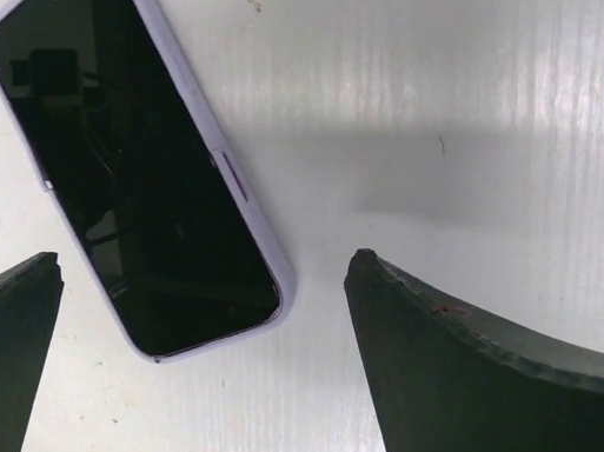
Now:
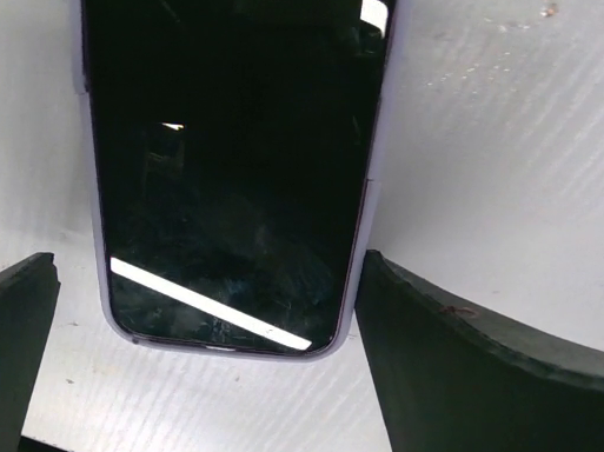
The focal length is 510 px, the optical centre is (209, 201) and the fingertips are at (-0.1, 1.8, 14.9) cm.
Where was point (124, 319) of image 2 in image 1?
[141, 343]
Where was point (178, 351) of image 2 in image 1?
[180, 360]
